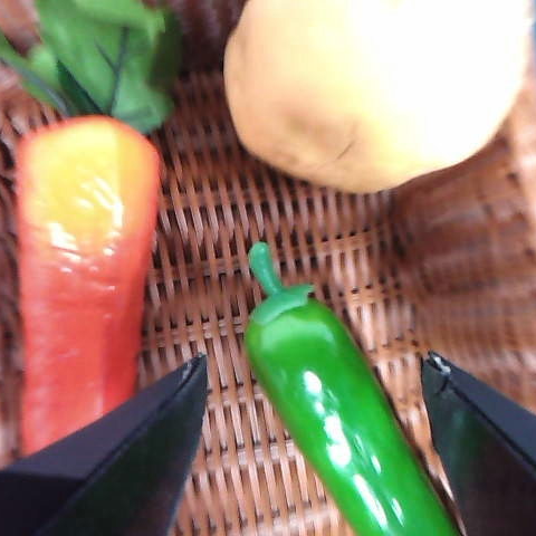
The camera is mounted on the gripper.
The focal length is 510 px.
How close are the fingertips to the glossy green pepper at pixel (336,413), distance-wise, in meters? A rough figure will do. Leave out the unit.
0.03

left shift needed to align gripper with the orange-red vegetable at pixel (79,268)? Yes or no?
Yes.

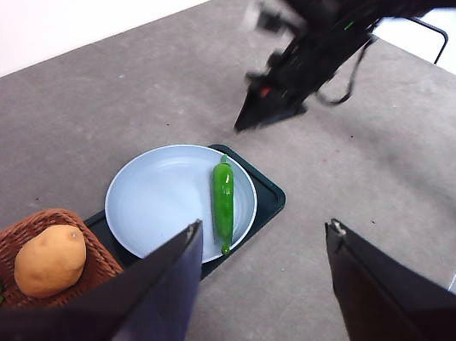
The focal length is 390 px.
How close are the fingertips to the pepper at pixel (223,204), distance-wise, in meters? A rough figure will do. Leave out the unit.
0.42

